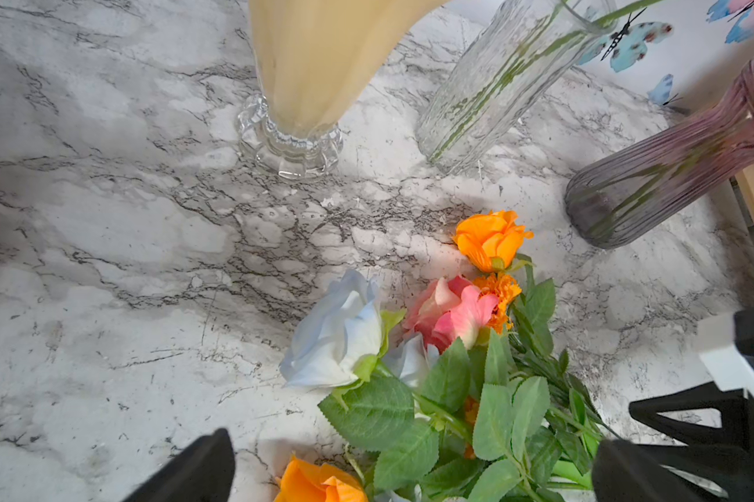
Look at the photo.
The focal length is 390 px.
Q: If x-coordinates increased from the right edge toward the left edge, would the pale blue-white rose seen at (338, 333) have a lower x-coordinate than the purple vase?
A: no
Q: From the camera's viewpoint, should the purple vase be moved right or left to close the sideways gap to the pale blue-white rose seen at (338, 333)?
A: left
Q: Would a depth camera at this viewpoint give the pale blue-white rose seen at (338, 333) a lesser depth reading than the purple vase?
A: yes
